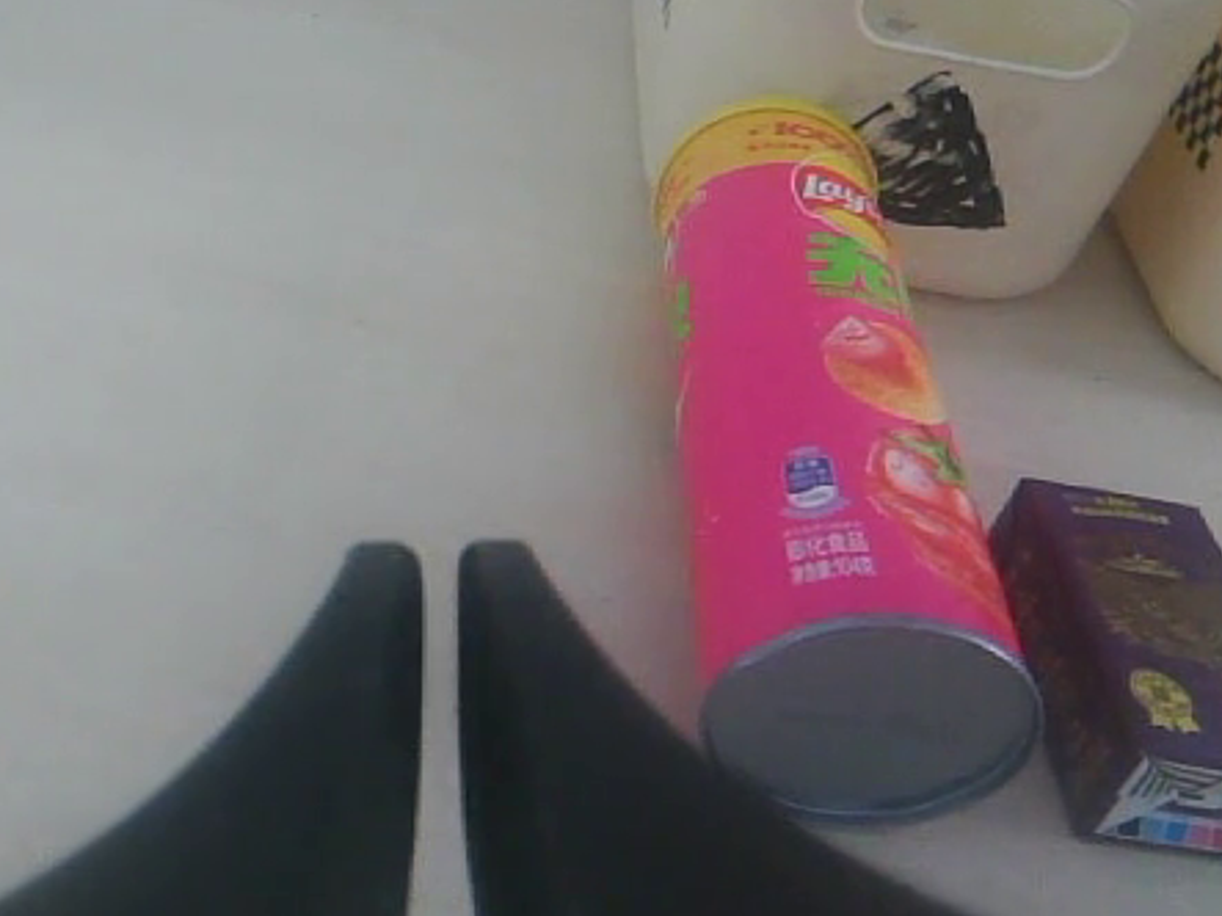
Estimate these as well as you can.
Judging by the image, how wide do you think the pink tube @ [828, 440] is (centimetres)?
6.3 cm
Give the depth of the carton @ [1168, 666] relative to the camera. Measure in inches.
11.9 in
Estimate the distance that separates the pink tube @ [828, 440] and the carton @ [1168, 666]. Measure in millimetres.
88 mm
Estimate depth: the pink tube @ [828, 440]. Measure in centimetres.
30.6 cm
